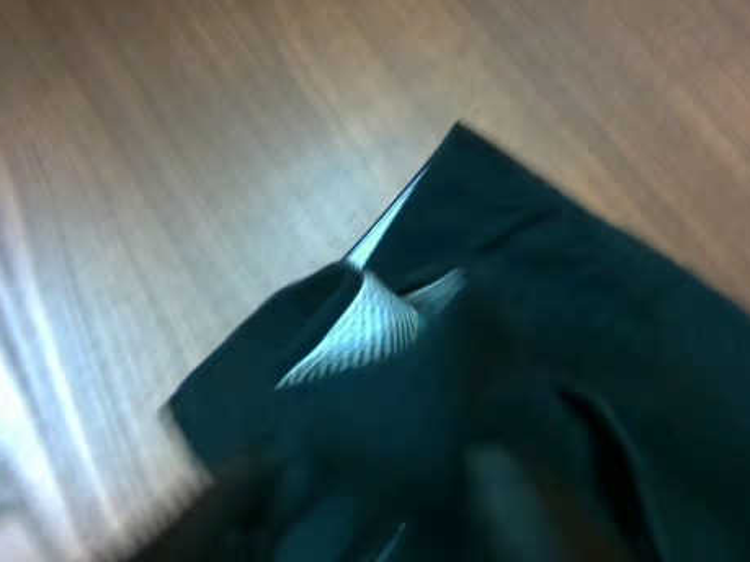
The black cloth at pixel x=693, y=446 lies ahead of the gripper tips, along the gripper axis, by 12.7 centimetres.
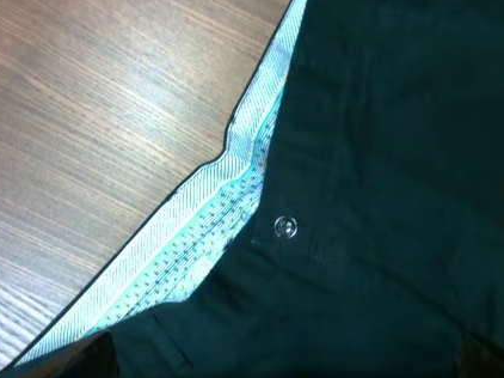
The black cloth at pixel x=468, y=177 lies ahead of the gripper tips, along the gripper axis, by 19.4 centimetres.
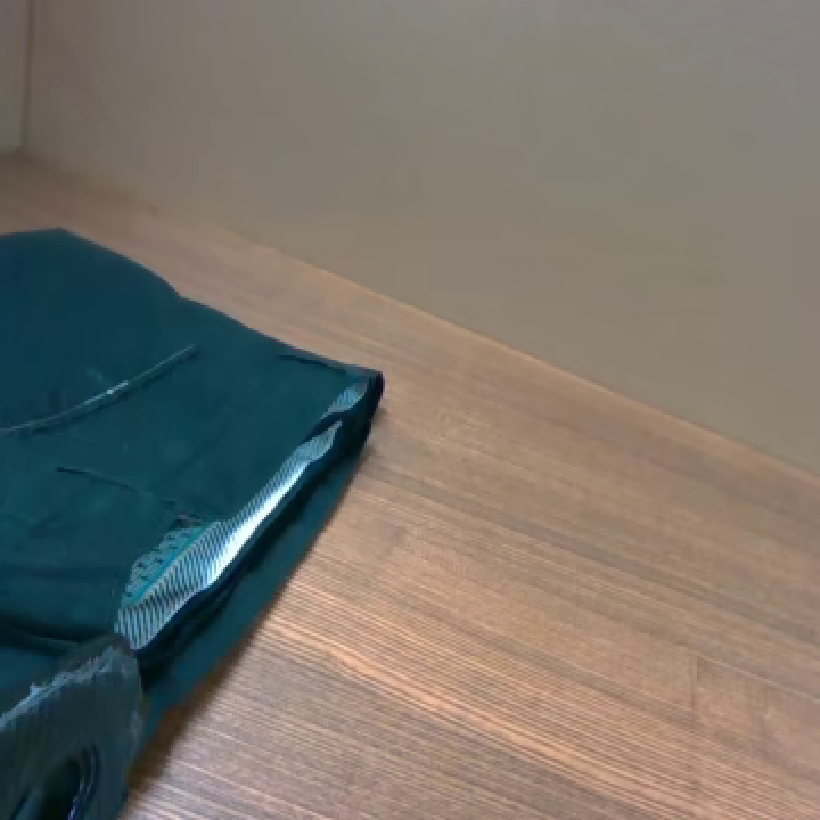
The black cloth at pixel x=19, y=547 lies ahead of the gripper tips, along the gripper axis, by 11.9 centimetres.
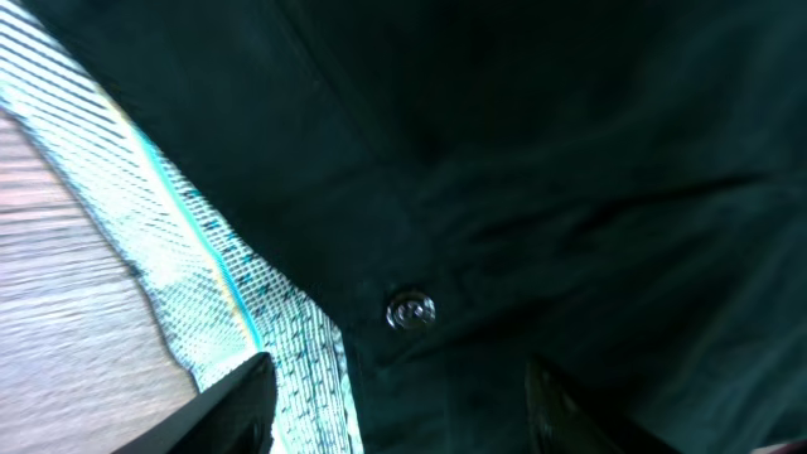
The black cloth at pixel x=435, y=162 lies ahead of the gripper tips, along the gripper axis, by 4.5 centimetres.
